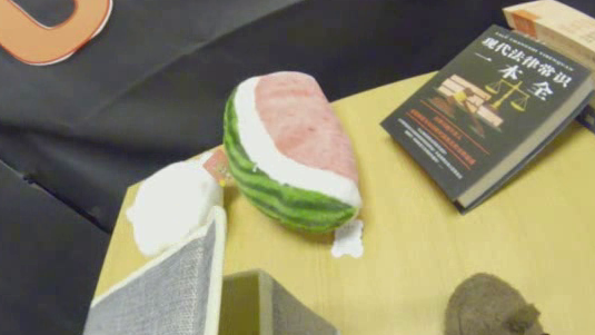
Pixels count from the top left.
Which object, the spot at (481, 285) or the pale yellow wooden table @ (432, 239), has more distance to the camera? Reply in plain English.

The pale yellow wooden table @ (432, 239) is deeper.

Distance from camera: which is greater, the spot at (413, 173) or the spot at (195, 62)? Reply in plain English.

Farther: the spot at (195, 62)

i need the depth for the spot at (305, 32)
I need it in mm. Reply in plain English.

Around 636 millimeters.

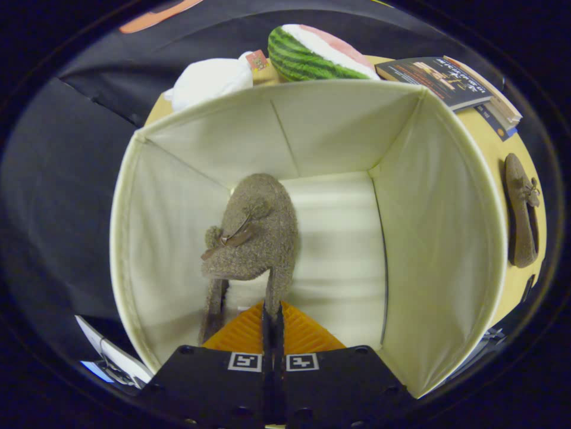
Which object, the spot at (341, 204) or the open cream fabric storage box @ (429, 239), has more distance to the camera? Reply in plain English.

The spot at (341, 204) is deeper.

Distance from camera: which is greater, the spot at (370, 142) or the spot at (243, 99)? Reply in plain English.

Farther: the spot at (370, 142)

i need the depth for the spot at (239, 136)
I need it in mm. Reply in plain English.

Around 129 millimeters.

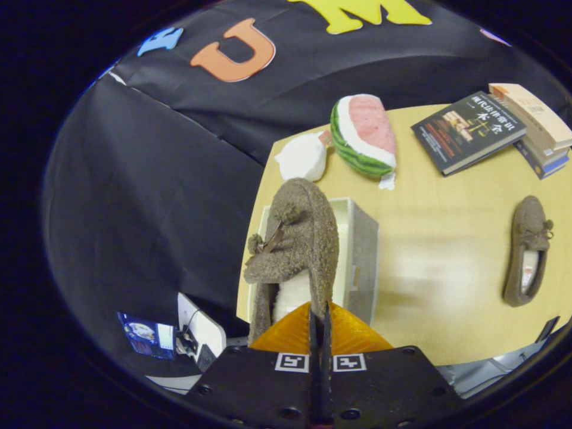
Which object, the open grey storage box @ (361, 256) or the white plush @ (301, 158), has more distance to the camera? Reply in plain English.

The white plush is deeper.

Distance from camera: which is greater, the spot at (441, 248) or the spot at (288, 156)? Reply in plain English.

Farther: the spot at (288, 156)

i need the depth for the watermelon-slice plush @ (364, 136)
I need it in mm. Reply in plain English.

Around 359 millimeters.

